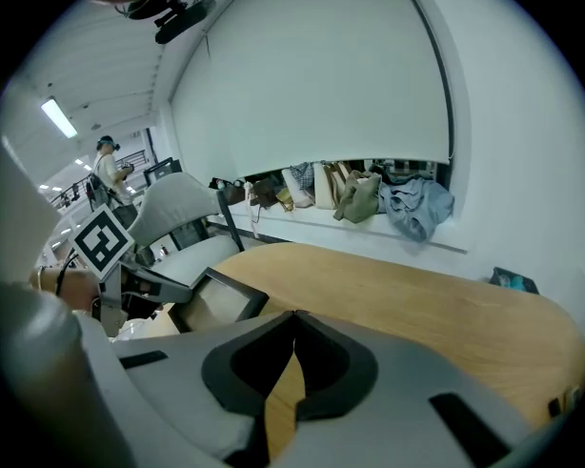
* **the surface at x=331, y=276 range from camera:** 10.5 in
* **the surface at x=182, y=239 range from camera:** 56.2 in
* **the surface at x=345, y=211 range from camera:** 24.4 in
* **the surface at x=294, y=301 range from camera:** 9.2 in
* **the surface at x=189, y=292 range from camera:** 7.8 in
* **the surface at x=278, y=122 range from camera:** 34.4 in
